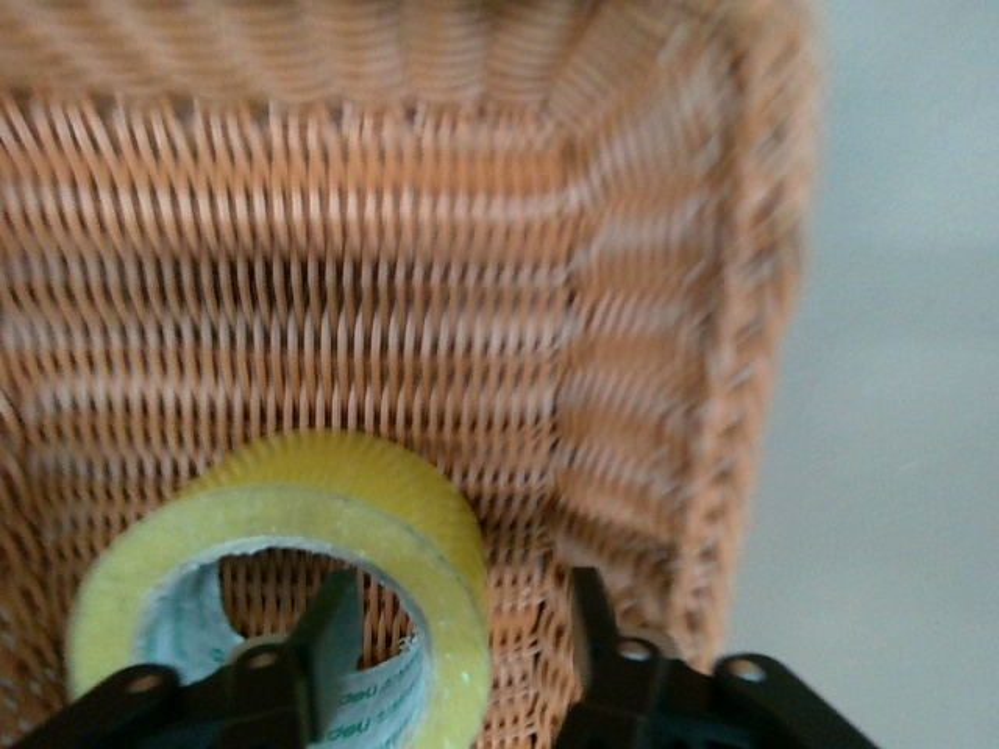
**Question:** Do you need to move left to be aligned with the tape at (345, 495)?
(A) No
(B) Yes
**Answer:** (B)

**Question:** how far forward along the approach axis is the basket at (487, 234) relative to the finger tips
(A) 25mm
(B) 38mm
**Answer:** (A)

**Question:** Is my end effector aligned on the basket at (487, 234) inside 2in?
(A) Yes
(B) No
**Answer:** (B)

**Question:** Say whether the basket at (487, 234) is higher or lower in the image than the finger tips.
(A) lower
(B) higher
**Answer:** (B)

